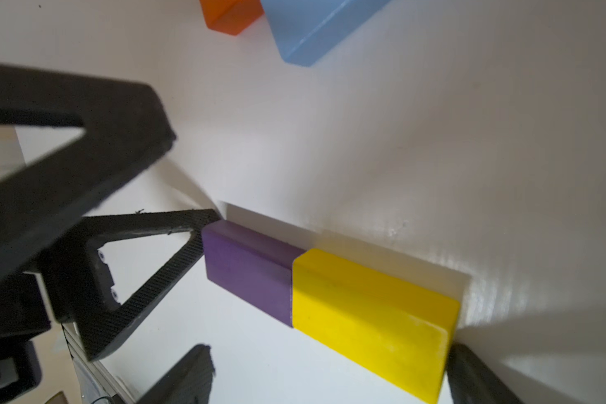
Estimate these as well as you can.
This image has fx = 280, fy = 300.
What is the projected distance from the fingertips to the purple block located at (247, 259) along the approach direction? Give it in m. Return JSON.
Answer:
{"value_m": 0.035}
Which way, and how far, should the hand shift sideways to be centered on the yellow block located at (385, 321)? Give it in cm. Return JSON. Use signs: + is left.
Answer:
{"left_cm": -1.8}
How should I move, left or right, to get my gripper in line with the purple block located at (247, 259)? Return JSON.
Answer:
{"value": "left"}
